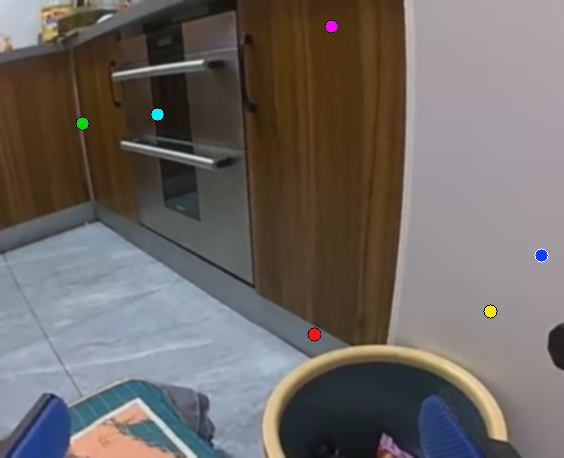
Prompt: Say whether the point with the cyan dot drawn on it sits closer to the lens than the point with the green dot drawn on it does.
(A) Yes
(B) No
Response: (A) Yes

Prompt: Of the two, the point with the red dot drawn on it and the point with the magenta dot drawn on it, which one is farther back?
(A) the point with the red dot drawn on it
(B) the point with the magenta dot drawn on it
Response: (A) the point with the red dot drawn on it

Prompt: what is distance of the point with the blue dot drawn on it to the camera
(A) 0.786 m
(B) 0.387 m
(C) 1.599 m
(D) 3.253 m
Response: (B) 0.387 m

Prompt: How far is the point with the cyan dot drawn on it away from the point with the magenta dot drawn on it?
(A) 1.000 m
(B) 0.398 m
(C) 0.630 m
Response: (C) 0.630 m

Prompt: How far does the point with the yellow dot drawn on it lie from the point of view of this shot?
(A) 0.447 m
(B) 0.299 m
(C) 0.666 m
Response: (A) 0.447 m

